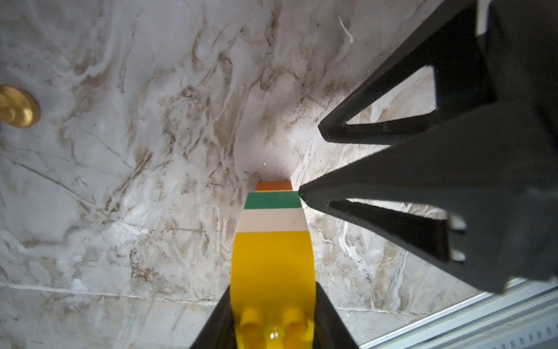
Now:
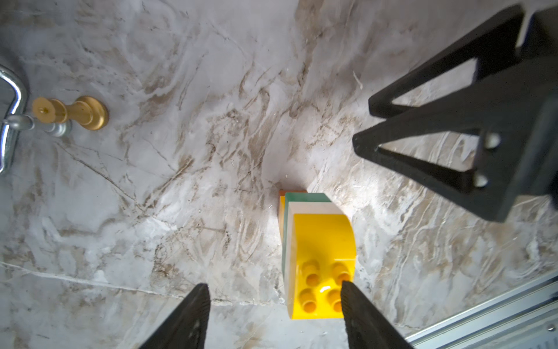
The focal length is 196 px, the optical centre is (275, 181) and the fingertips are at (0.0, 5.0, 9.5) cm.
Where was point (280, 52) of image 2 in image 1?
[238, 1]
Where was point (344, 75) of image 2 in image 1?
[328, 25]
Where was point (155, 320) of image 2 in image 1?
[145, 321]
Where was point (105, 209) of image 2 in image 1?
[64, 217]
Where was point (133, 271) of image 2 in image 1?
[111, 278]
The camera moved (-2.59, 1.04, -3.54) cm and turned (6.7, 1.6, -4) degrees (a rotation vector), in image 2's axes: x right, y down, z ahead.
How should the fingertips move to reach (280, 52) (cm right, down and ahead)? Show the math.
Match in image 1: (238, 1)
Lens distortion: small
Without the rotation = (238, 1) rotated by (-6.7, -1.6, 4) degrees = (247, 37)
Disparity in x = 247 - 280 = -33 px
Pixels from centre = 247 - 275 = -28 px
Depth = (focal length × move right - pixels from centre × move ahead) / disparity = (196 × (-2.59) - (-28) × (-3.54)) / (-33) = (-507.64 - 99.12) / (-33) = -606.76 / (-33) = 18.4 cm
Right of the camera ≈ 0.4 cm
Down from the camera ≈ -11.3 cm
Offset = (right, down, depth) - fingertips = (0.4, -11.3, 18.4) - (0.0, 5.0, 9.5) = (0.4, -16.3, 8.9) cm
Between the fingers? no
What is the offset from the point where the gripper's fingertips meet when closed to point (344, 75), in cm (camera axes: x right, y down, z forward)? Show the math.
Match in image 1: (328, 25)
Lens distortion: small
Without the rotation = (328, 25) rotated by (-6.7, -1.6, 4) degrees = (327, 64)
Disparity in x = 327 - 344 = -17 px
Pixels from centre = 327 - 275 = 52 px
Depth = (focal length × move right - pixels from centre × move ahead) / disparity = (196 × (-2.59) - 52 × (-3.54)) / (-17) = (-507.64 - (-184.08)) / (-17) = -323.56 / (-17) = 19.0 cm
Right of the camera ≈ 6.8 cm
Down from the camera ≈ -9.6 cm
Offset = (right, down, depth) - fingertips = (6.8, -9.6, 19.0) - (0.0, 5.0, 9.5) = (6.8, -14.6, 9.5) cm
Between the fingers? no
